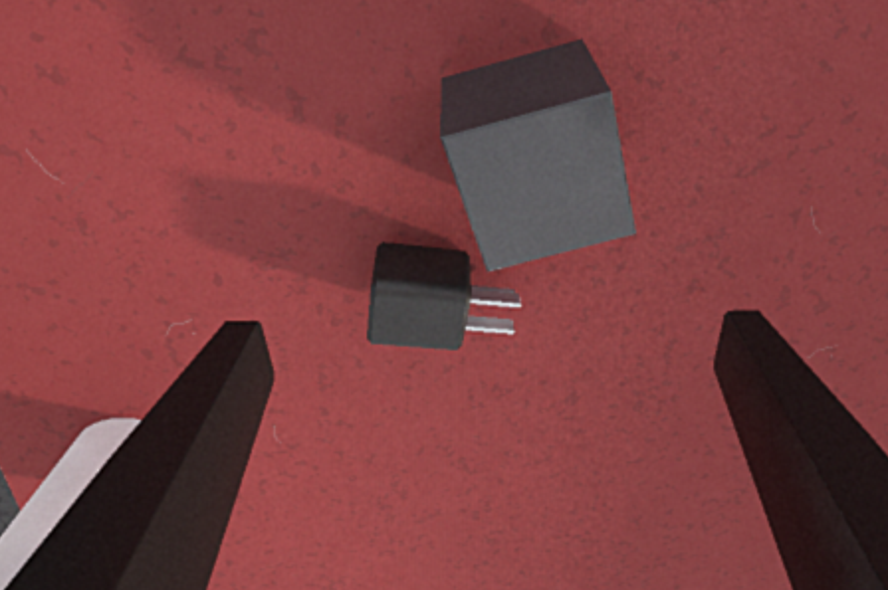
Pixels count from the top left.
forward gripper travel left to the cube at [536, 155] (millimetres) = 61
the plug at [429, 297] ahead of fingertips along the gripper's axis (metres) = 0.077
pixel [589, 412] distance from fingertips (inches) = 7.4
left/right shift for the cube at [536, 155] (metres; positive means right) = 0.012
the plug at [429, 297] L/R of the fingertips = left
